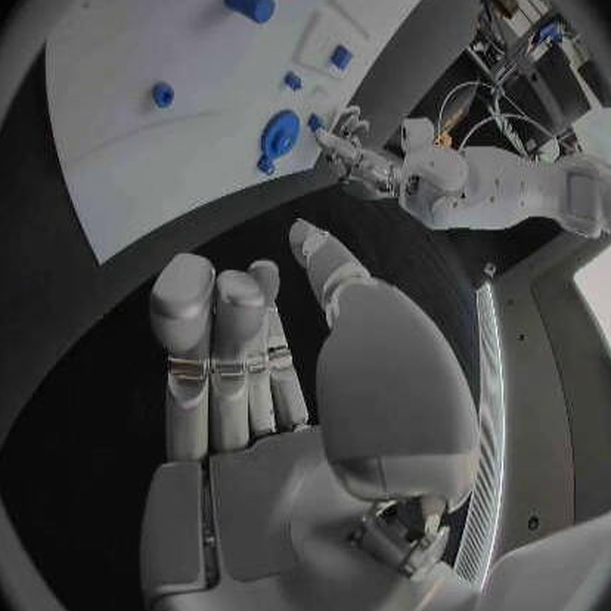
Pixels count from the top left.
* **camera range to the gear @ (278,136) (mm):** 218
* **more distant of the spot at (397,279) / the spot at (174,182):** spot at (397,279)
* **the spot at (182,120) depth estimate (mm):** 124
* **Euclidean distance the spot at (397,279) to the gear @ (278,136) (mm):** 1125
